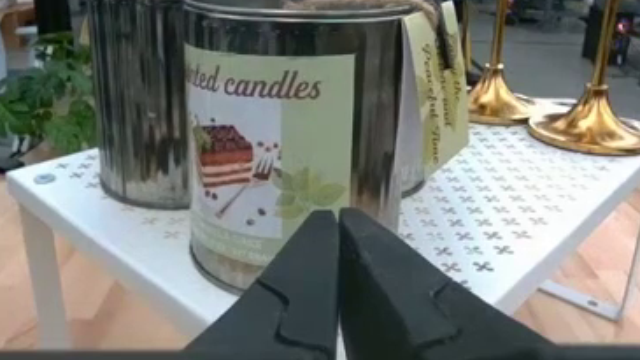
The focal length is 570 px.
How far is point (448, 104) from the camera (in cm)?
17.8
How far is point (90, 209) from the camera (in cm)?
23.8
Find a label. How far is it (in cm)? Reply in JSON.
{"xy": [272, 104], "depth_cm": 15.6}
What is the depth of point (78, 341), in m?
0.36
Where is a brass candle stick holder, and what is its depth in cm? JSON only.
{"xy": [588, 130], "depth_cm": 31.6}
